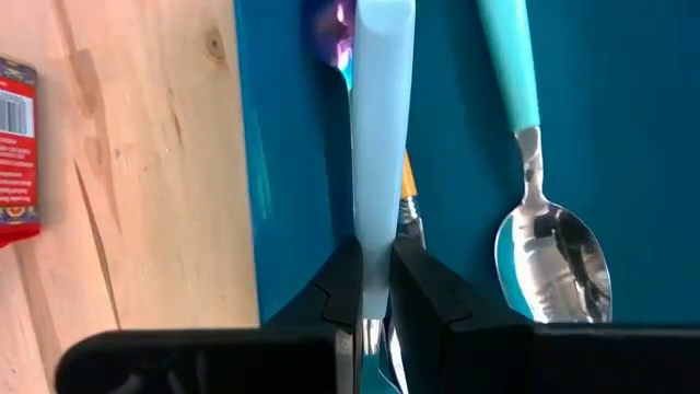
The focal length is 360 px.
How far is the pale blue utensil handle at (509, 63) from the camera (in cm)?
12.9
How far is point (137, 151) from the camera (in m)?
0.17
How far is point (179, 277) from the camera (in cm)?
16.3
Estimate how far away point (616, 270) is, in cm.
14.0
